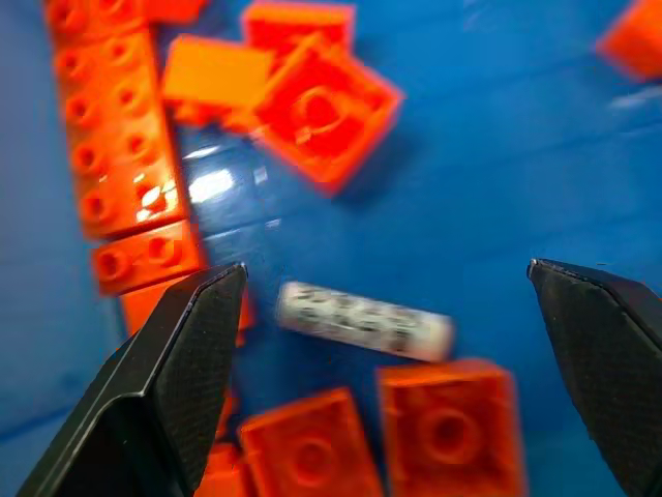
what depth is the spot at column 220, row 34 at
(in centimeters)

Maybe 13.4 centimeters.

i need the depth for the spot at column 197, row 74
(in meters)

It's 0.119 meters away.

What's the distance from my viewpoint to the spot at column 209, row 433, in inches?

3.0 inches, roughly.

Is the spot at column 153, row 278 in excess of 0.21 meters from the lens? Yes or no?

no

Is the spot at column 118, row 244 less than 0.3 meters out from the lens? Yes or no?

yes

